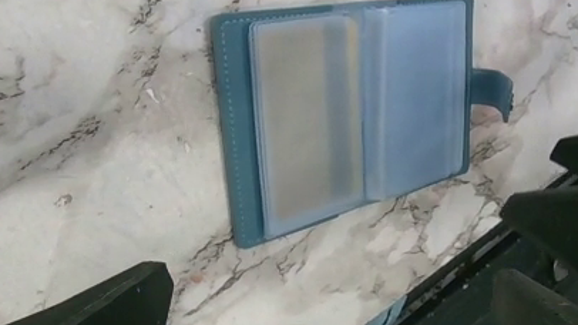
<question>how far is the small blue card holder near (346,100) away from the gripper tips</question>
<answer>13.7 cm</answer>
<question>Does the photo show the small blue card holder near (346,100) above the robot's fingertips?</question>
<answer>yes</answer>
